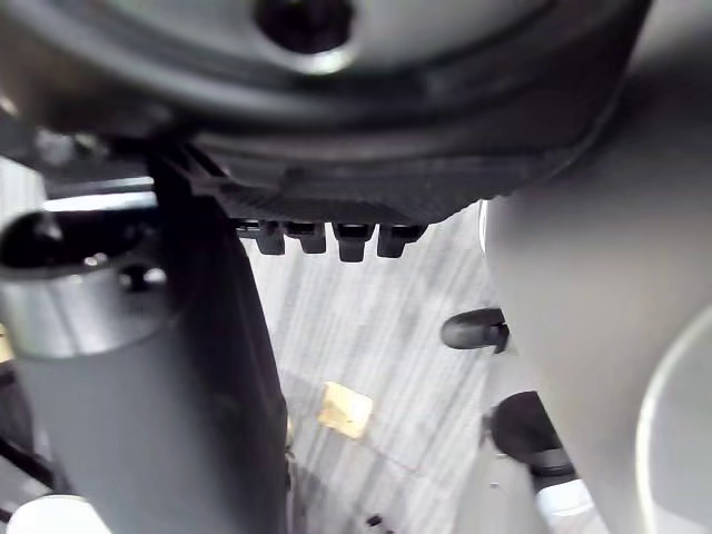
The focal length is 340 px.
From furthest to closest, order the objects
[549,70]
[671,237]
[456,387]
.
[456,387], [671,237], [549,70]

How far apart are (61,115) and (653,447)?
133 mm

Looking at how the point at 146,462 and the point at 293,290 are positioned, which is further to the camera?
the point at 293,290

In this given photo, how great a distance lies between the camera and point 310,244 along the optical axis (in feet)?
0.40

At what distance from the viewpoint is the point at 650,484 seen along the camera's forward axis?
79mm

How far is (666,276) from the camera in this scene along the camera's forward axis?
69 millimetres

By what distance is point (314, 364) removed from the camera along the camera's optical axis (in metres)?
0.74

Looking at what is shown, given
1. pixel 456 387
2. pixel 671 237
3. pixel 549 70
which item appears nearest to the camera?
pixel 549 70

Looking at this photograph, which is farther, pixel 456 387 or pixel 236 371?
pixel 456 387

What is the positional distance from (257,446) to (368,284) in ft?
1.91

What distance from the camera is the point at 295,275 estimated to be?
69.4 cm

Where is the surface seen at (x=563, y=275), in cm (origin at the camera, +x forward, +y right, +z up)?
(9.2, 5.5, -0.1)

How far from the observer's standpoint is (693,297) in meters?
0.07

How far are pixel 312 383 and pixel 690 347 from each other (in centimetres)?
74.9

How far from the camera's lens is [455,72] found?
0.152ft

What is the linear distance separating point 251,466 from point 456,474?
31.54 inches

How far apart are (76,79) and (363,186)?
4.4 cm

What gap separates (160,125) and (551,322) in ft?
0.32

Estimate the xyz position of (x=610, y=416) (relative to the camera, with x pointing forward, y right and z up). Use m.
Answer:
(0.088, 0.066, -0.038)

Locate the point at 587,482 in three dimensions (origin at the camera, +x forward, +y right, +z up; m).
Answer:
(0.102, 0.070, -0.065)

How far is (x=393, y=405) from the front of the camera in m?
0.72

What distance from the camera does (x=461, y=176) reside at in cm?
6.2

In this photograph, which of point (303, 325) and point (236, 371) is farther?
point (303, 325)
